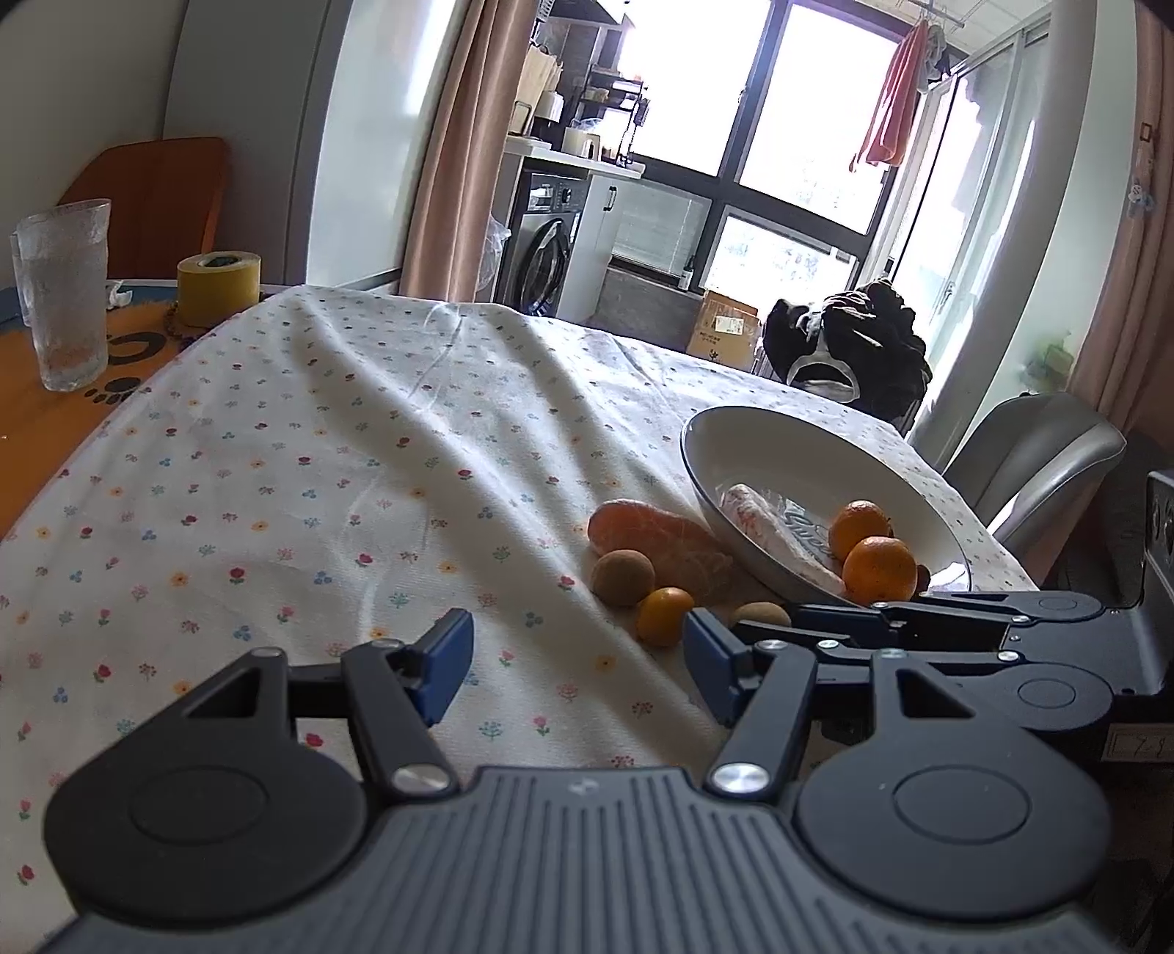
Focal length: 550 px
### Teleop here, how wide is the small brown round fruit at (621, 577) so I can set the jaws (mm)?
Roughly 29 mm

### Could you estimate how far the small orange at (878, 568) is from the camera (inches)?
Roughly 10.0 in

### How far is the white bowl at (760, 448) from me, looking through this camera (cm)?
Roughly 36.4 cm

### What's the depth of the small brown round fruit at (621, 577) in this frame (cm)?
Roughly 23.2 cm

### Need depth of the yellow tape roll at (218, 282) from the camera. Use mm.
Roughly 355 mm

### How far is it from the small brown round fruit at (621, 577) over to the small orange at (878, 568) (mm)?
Roughly 140 mm

